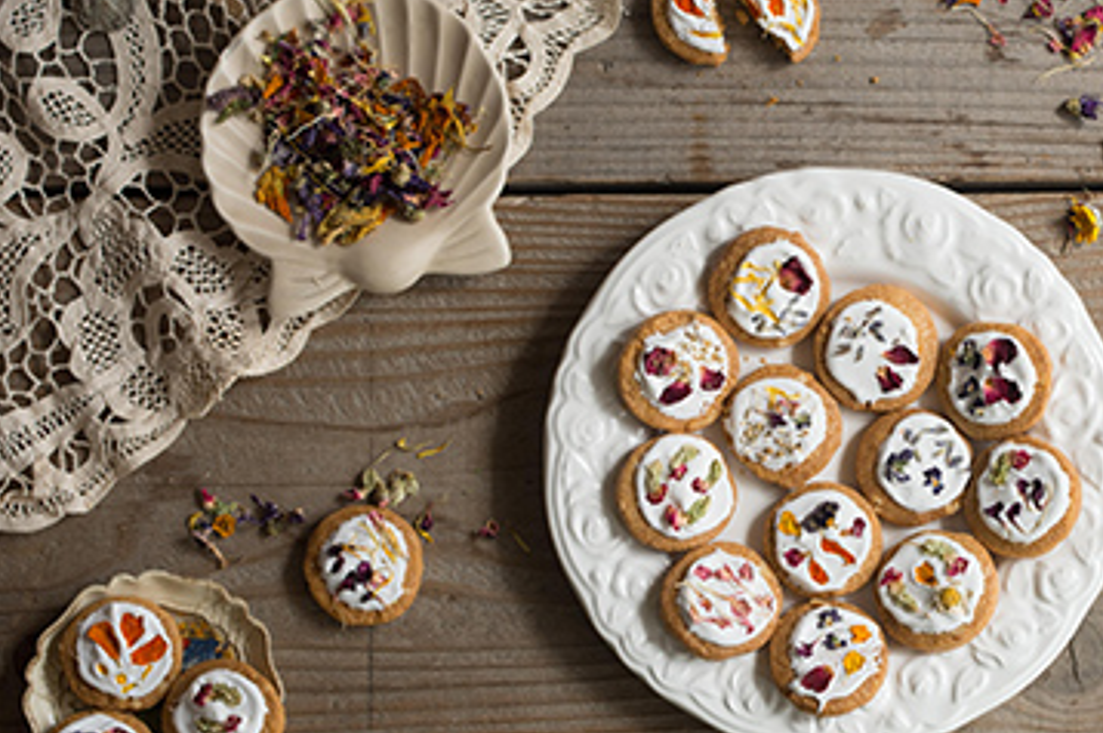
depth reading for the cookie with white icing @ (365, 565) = 84.7 cm.
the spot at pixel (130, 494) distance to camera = 86.7 cm.
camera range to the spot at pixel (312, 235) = 83.4 cm.
